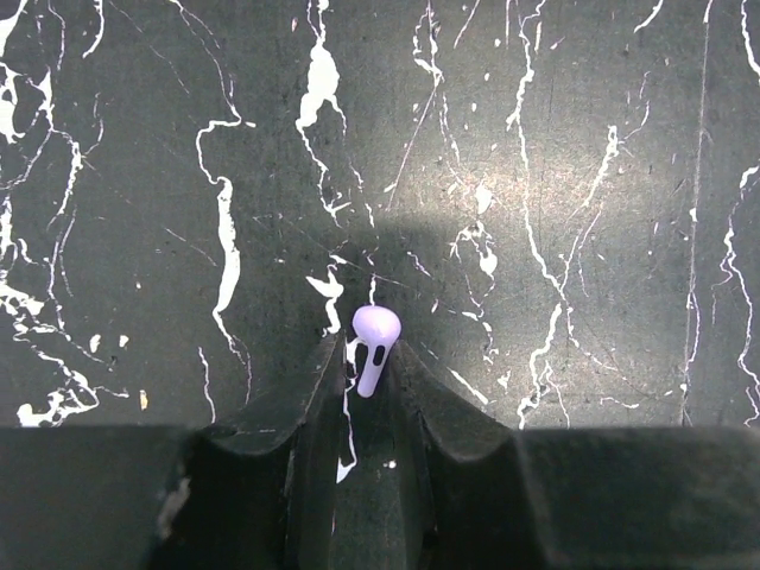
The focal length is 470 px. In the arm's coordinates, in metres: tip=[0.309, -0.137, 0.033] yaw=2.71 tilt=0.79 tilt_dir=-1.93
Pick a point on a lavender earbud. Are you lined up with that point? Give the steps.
Lavender earbud: at (374, 336)
Spot straight below the gripper: (368, 341)
Error right in the picture ≈ 0.002 m
Error up in the picture ≈ 0.002 m
Picture right, in the arm's axes = (cos(yaw), sin(yaw)) = (cos(2.71), sin(2.71)) = (-0.908, 0.418)
Picture up, in the arm's axes = (-sin(yaw), cos(yaw)) = (-0.418, -0.908)
Move = error right × picture right + error up × picture up = 0.002 × (-0.908, 0.418) + 0.002 × (-0.418, -0.908) = (-0.003, -0.001) m
Target = tip + move = (0.309, -0.137) + (-0.003, -0.001) = (0.306, -0.138) m
Length of the move = √((-0.003)² + (-0.001)²) = 0.003 m
Lined up (within 0.02 m)? 0.003 < 0.02, so yes
